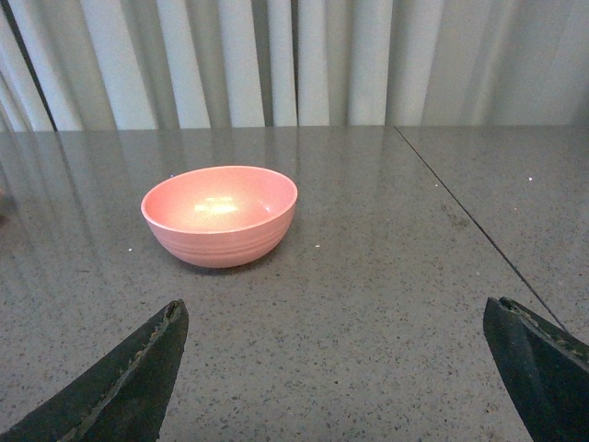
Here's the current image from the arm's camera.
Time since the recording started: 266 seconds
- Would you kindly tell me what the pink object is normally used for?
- It is normally used for holding or serving food.
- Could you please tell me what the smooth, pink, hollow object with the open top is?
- It is a bowl.
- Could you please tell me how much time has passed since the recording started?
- 266 seconds
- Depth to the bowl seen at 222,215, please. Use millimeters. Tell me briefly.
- Somewhere near 388 mm.
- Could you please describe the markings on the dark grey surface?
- The dark grey surface is covered in small, fine speckles.
